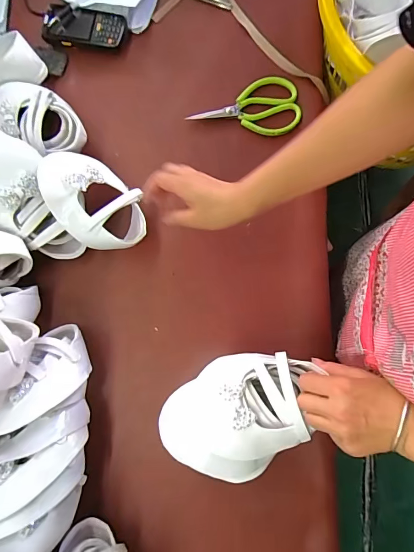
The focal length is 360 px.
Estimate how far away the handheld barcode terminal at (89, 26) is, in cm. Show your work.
Endpoints: (43, 21), (126, 33)
Real size ≈ 15.3 cm
Apparent size = √((126 − 43)² + (33 − 21)²) = 84 px
Depth = focal length × real size ÷ apparent size = 360 × 15.3 ÷ 84 = 65.6 cm
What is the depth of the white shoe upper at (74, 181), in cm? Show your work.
Endpoints: (38, 165), (144, 238)
Real size ≈ 20.2 cm
Apparent size = √((144 − 38)² + (238 − 165)²) = 129 px
Depth = focal length × real size ÷ apparent size = 360 × 20.2 ÷ 129 = 56.4 cm
